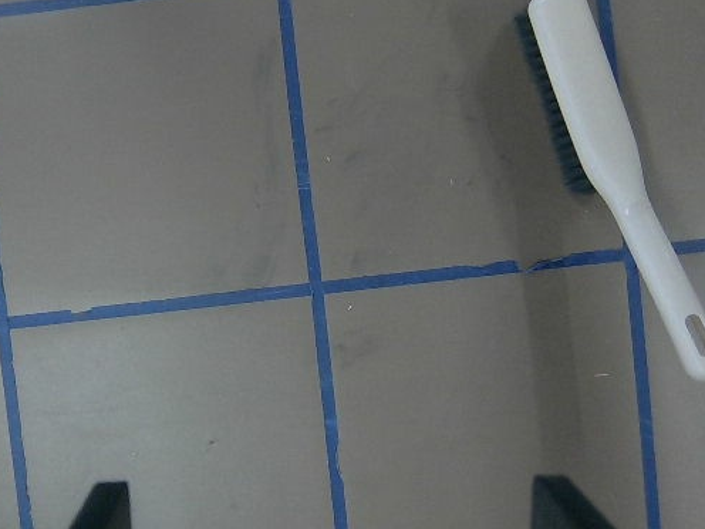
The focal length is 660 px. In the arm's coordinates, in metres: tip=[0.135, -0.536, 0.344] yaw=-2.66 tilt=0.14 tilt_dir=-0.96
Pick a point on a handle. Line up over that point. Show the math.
Handle: pixel (704, 359)
Going straight down, the gripper lands at: (308, 349)
Offset right in the picture ≈ 0.244 m
Offset up in the picture ≈ -0.001 m
Picture right, in the arm's axes = (cos(yaw), sin(yaw)) = (cos(-2.66), sin(-2.66)) = (-0.886, -0.463)
Picture up, in the arm's axes = (-sin(yaw), cos(yaw)) = (0.463, -0.886)
Move = offset right × picture right + offset up × picture up = 0.244 × (-0.886, -0.463) + (-0.001) × (0.463, -0.886) = (-0.217, -0.112) m
New position = tip + move = (0.135, -0.536) + (-0.217, -0.112) = (-0.082, -0.648) m
Distance to move = √((-0.217)² + (-0.112)²) = 0.244 m
Already lined up (within 0.02 m)? 0.244 ≥ 0.02, so no
